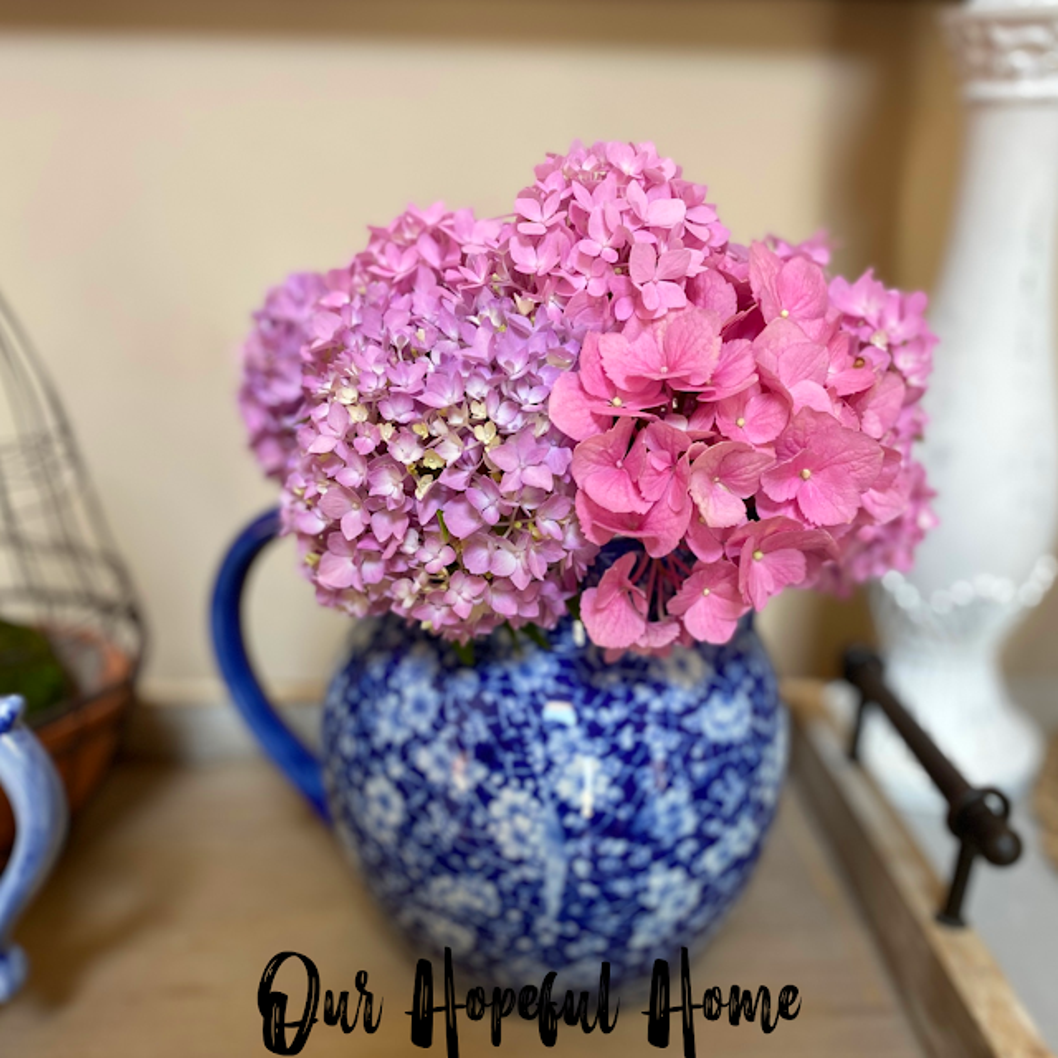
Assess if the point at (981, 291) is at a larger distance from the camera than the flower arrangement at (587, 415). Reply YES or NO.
YES
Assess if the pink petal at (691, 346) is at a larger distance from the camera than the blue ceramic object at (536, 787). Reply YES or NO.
NO
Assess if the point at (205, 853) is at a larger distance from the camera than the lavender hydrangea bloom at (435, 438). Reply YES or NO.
YES
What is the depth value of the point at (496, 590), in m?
Around 0.435 m.
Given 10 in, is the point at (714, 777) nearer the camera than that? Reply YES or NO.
NO
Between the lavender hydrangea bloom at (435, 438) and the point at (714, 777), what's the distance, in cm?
It's about 16.2 cm.
